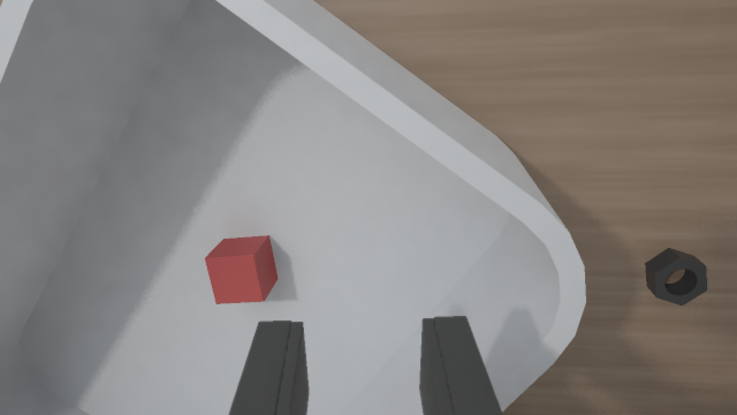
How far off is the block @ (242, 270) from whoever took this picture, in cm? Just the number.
20.6
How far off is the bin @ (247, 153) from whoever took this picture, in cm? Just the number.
21.2
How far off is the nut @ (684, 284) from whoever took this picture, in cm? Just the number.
21.1
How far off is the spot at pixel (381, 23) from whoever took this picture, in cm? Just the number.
19.4
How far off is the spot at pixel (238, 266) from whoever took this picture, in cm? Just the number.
20.5
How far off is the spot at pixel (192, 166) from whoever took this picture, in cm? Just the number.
21.6
